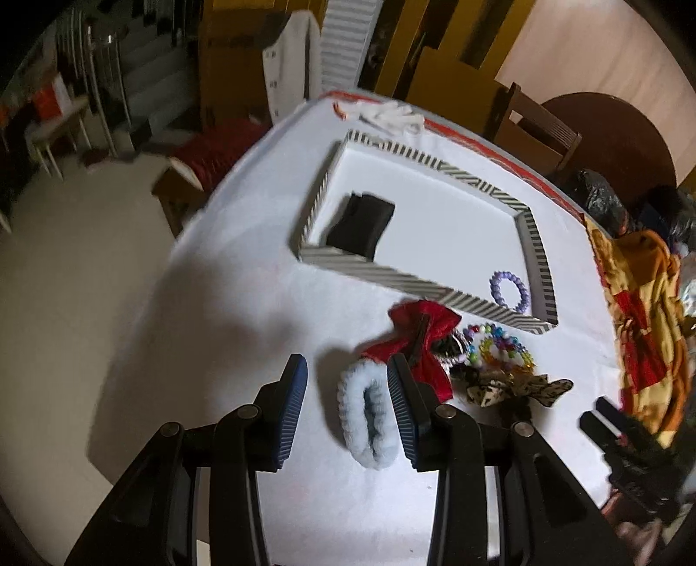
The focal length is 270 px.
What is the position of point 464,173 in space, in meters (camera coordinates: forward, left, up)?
(0.359, -0.180, 0.186)

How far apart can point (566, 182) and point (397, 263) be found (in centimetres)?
102.6

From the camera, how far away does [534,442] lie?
56mm

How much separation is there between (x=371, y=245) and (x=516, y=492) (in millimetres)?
236

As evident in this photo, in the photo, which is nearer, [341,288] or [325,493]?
[325,493]

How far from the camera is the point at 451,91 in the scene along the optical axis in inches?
29.45

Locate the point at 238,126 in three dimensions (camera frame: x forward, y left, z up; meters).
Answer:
(0.848, 0.440, 0.657)

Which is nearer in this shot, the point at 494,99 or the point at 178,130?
the point at 494,99

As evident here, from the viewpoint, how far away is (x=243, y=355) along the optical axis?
0.702 feet

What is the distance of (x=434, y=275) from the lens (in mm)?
296

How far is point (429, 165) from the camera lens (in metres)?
0.364

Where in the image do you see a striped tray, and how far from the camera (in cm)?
[383, 274], 25.2 cm

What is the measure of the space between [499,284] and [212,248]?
350 mm

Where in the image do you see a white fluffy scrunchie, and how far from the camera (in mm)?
[368,418], 183 mm

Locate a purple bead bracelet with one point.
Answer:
(509, 291)

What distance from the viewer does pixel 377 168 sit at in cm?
36.1

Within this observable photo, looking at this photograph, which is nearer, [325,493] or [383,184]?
[325,493]

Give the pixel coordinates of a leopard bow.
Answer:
(518, 388)

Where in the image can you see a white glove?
[392,116]

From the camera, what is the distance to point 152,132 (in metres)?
1.331

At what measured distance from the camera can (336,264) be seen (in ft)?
0.838

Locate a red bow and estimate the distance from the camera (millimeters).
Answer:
[418, 344], 220 millimeters

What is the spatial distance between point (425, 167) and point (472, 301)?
230 mm
